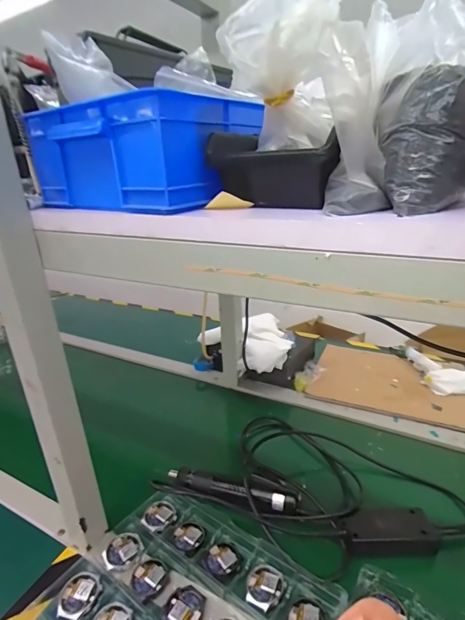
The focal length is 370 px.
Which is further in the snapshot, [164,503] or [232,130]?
[164,503]

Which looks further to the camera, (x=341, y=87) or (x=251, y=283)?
(x=251, y=283)

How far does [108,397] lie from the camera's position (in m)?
0.830

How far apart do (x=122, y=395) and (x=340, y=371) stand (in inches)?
20.12

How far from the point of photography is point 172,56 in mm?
478

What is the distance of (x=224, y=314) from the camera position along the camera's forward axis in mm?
817

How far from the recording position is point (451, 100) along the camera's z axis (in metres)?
0.214

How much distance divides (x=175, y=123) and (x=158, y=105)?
22 millimetres

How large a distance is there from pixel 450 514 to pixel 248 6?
674mm

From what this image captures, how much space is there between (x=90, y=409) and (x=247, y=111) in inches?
27.56

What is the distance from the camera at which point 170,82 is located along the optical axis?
0.341 meters

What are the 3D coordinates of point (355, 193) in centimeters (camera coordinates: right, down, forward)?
(8.2, -7.7, 24.3)

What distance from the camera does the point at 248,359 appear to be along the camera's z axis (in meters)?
0.802

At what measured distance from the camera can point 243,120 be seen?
32.9 cm

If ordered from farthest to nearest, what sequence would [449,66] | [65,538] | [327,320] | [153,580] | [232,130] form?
[327,320] → [65,538] → [153,580] → [232,130] → [449,66]

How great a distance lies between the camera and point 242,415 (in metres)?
0.925

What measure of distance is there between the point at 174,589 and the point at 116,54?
637mm

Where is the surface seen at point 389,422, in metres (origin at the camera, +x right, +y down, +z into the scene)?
(0.312, 0.223, 0.726)

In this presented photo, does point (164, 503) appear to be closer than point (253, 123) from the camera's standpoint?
No

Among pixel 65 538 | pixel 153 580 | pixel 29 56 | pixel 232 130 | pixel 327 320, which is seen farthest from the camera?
pixel 327 320

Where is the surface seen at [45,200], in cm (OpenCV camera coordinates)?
(-19.1, -11.2, 37.5)

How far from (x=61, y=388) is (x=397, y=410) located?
636 millimetres

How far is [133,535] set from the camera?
521 mm
